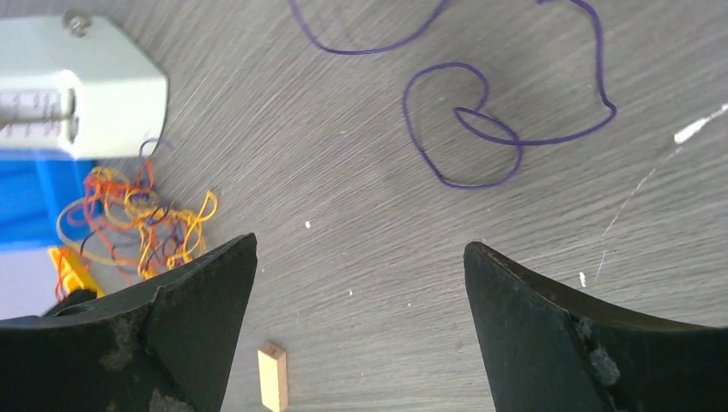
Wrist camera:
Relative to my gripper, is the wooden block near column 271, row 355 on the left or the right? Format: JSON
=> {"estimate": "left"}
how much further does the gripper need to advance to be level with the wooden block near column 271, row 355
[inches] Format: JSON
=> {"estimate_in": 1.3}
